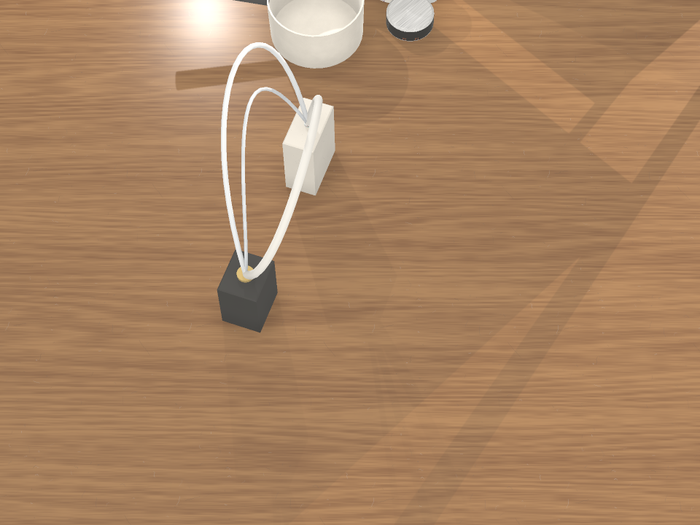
Guess how far the point at column 233, row 139 is from the lens. Measure in metres. A rough figure will do. Return JSON.
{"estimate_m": 2.8}

distance camera the point at column 210, row 138
Measure in metres. A rough figure will do. Return JSON.
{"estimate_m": 2.8}

Need to know the nearer one: the point at column 431, row 23 or the point at column 286, row 214. Return JSON.
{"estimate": "point at column 286, row 214"}

The point at column 144, row 464 and the can at column 410, row 19: which is further from the camera? Return JSON.
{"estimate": "can at column 410, row 19"}

Say the depth of the point at column 685, row 98. Measure in metres. A rough figure will do. Return JSON.
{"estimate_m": 2.8}

Along the viewing direction, how far away is the point at column 542, row 363 in metres? A rough figure will do. Return JSON.
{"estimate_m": 2.5}

Estimate the distance that separates the can at column 410, row 19 and the point at column 286, row 214. Measure in metres. A rough figure will do. Return JSON.
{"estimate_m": 0.6}

